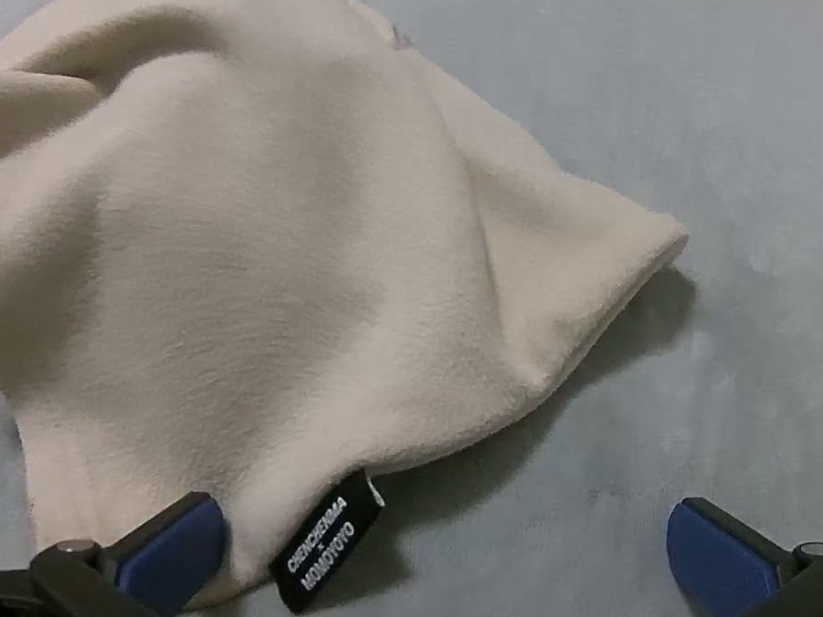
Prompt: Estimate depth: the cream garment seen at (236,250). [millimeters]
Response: about 151 millimeters

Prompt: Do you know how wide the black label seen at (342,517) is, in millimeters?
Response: about 12 millimeters

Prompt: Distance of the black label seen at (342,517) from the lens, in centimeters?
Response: about 13.6 centimeters

